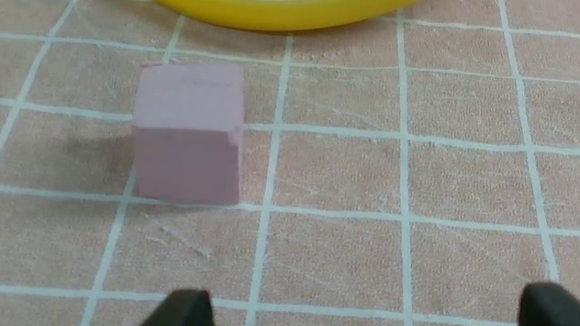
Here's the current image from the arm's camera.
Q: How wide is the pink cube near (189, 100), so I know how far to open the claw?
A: 3.5 cm.
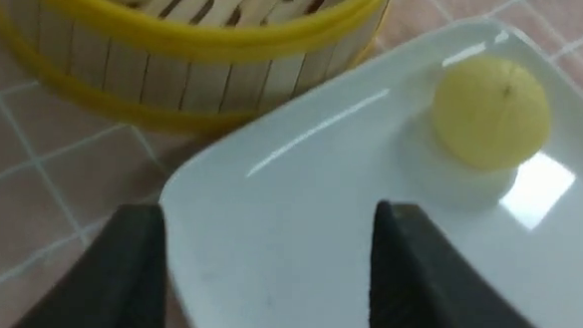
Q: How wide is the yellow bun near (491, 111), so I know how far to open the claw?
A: 5.3 cm.
